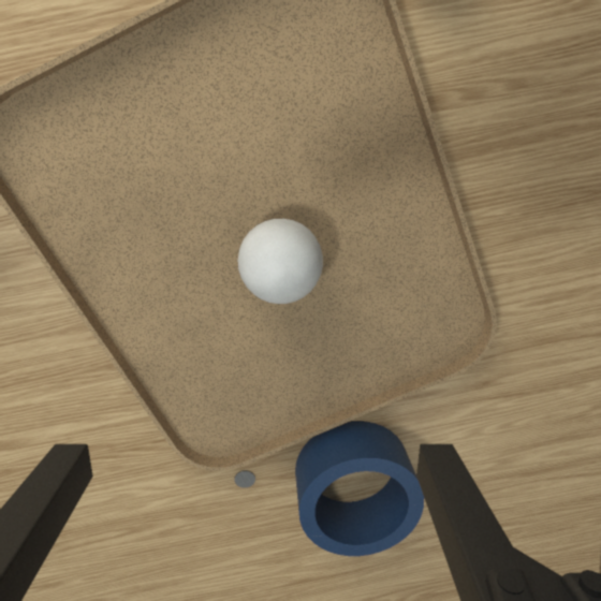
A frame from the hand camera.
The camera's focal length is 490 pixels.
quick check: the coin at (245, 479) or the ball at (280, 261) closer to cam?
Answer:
The ball
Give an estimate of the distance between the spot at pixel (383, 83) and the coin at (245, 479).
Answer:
Approx. 33.4 cm
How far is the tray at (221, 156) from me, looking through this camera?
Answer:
Approx. 32.5 cm
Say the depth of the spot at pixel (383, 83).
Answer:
Approx. 31.6 cm
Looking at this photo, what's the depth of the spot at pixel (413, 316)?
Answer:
Approx. 37.9 cm
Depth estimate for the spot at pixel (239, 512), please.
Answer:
Approx. 44.2 cm
